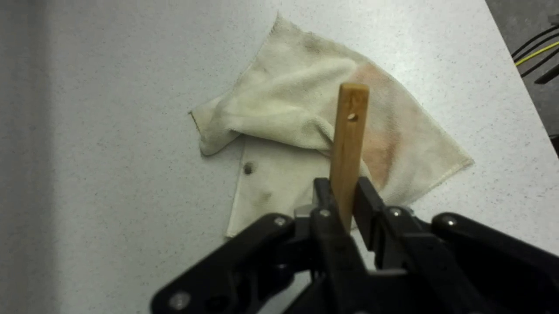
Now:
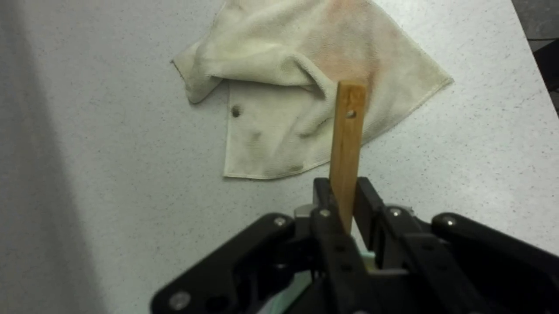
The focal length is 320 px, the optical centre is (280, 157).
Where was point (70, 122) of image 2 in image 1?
[72, 161]
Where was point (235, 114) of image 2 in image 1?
[247, 171]
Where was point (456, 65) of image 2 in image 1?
[476, 147]
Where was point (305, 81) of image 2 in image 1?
[325, 145]
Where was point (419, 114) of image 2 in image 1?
[438, 192]
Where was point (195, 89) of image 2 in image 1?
[211, 141]
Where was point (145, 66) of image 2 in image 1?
[162, 114]
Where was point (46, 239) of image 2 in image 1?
[13, 287]
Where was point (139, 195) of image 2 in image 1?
[129, 247]
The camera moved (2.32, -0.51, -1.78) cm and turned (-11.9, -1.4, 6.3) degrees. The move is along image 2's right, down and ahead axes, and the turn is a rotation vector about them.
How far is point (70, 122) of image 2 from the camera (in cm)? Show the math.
Match in image 1: (72, 161)
Lens distortion: small
Without the rotation = (72, 161) rotated by (11.9, 1.4, -6.3) degrees = (79, 117)
Disparity in x = 79 - 70 = 9 px, too small to triangulate
Estimated depth ≈ 44.9 cm
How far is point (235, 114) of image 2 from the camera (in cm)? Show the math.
Match in image 1: (247, 171)
Lens distortion: small
Without the rotation = (247, 171) rotated by (11.9, 1.4, -6.3) degrees = (253, 107)
Disparity in x = 253 - 235 = 18 px
Pixels from centre = 253 - 280 = -27 px
Depth = (focal length * move right - pixels from centre * move ahead) / disparity = (320 * 2.32 - (-27) * (-1.78)) / 18 = (742.4 - 48.06) / 18 = 694.34 / 18 = 38.6 cm
